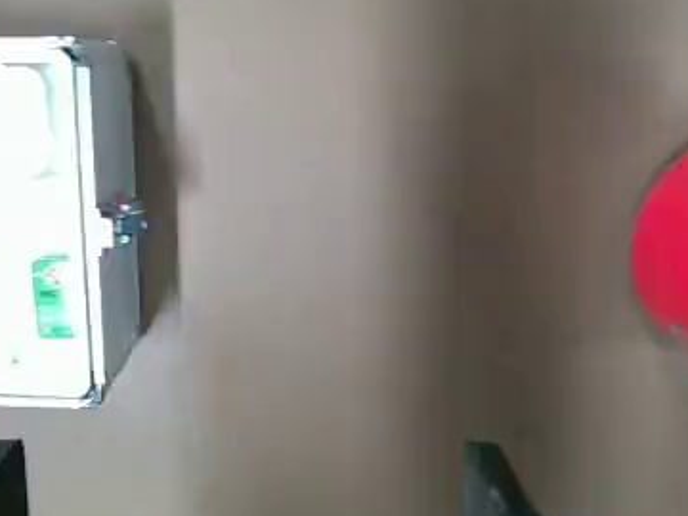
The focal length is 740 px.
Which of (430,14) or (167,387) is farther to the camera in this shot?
(167,387)

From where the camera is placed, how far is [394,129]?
0.58 m

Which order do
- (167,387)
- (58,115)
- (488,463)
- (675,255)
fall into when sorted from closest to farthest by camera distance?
(488,463) → (58,115) → (675,255) → (167,387)

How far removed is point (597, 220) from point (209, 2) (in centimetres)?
35.2

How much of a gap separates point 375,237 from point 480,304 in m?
0.10

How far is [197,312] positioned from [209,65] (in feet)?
0.67

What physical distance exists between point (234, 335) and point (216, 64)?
8.83 inches

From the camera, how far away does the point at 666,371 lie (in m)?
0.64

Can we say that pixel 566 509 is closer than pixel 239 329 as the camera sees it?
No

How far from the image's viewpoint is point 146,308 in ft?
2.02

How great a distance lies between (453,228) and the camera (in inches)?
23.88

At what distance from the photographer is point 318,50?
56.7cm

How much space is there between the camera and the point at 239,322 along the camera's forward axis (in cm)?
62.2

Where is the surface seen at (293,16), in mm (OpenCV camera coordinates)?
(-39, -186, 560)

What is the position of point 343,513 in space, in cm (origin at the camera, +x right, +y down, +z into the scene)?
(-0.2, 22.5, 67.1)

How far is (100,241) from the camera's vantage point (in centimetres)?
48.4

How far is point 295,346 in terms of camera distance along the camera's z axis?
62.9 cm

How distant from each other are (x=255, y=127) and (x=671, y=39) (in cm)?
32.6

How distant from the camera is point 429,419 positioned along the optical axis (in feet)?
2.13

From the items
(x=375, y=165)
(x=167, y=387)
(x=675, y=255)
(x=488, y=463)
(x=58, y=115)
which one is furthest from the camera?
(x=167, y=387)

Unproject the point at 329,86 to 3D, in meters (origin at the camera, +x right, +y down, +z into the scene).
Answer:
(-0.012, -0.134, 0.575)

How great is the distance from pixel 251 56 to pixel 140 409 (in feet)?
1.04

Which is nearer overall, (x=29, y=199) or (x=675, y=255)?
(x=29, y=199)
